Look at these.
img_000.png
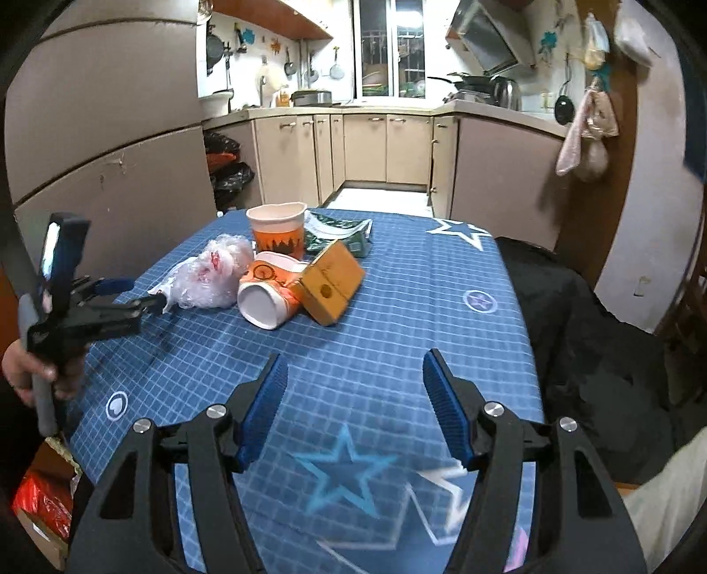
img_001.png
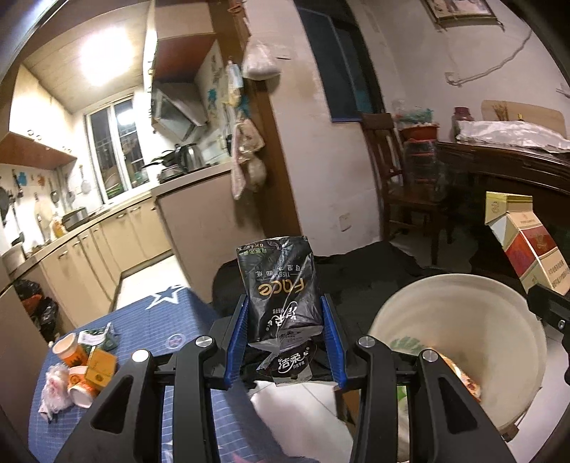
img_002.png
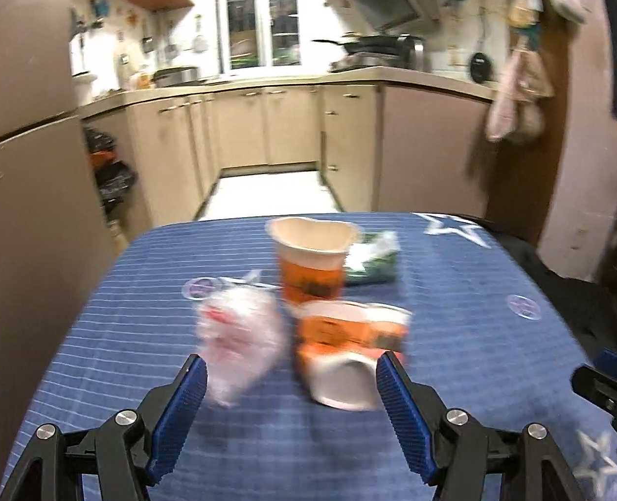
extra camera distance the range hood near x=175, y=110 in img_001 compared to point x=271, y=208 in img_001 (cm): 31.0
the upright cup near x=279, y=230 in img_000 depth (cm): 30.1
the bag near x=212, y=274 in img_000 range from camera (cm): 26.5
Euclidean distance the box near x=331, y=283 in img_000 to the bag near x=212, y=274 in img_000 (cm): 13.2
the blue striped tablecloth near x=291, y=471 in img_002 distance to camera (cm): 15.6
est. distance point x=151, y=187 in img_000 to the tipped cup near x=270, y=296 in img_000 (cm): 53.2
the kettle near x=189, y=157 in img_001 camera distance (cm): 123.6
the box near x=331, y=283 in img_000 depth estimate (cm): 27.3
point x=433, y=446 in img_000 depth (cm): 16.7
